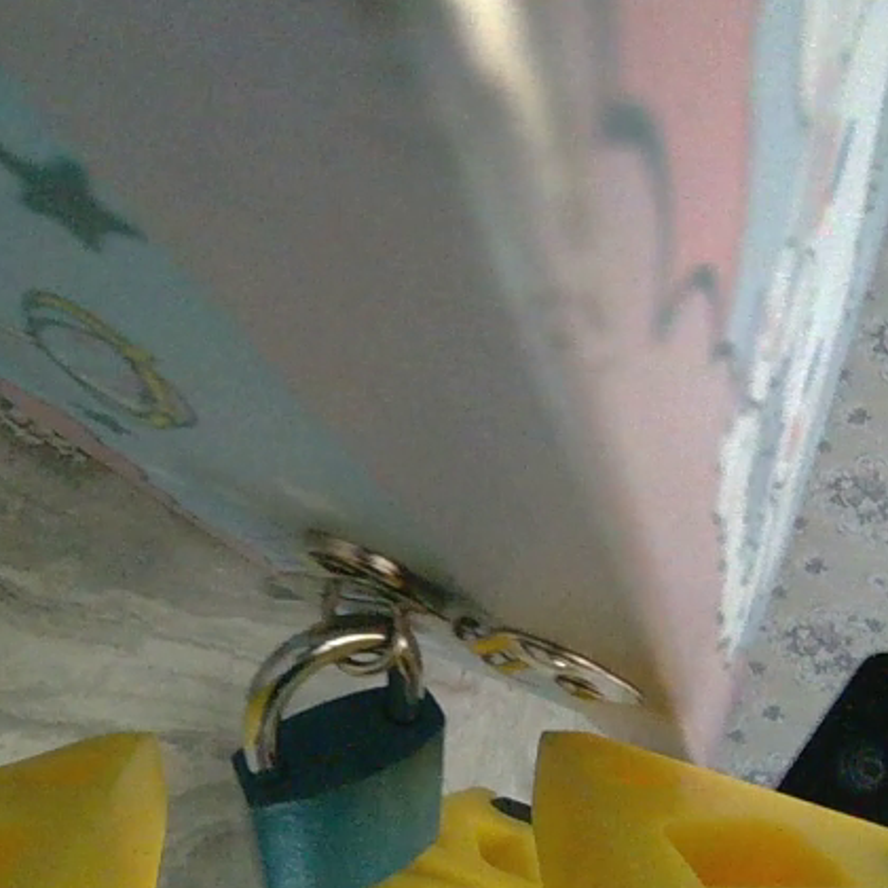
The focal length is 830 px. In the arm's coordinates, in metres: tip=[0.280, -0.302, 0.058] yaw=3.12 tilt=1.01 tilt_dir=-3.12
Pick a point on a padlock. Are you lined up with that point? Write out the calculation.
Padlock: at (337, 777)
Where the gripper would land if lowered straight down: (299, 754)
Gap right in the image ≈ 0.002 m
Gap up in the image ≈ -0.004 m
Image right, in the arm's axes = (cos(yaw), sin(yaw)) = (cos(3.12), sin(3.12)) = (-1.000, 0.022)
Image up, in the arm's axes = (-sin(yaw), cos(yaw)) = (-0.022, -1.000)
Move = gap right × image right + gap up × image up = 0.002 × (-1.000, 0.022) + (-0.004) × (-0.022, -1.000) = (-0.002, 0.004) m
Goal = tip + move = (0.280, -0.302) + (-0.002, 0.004) = (0.278, -0.298) m
Distance to move = √((-0.002)² + 0.004²) = 0.004 m
Lined up (within 0.02 m)? 0.004 < 0.02, so yes
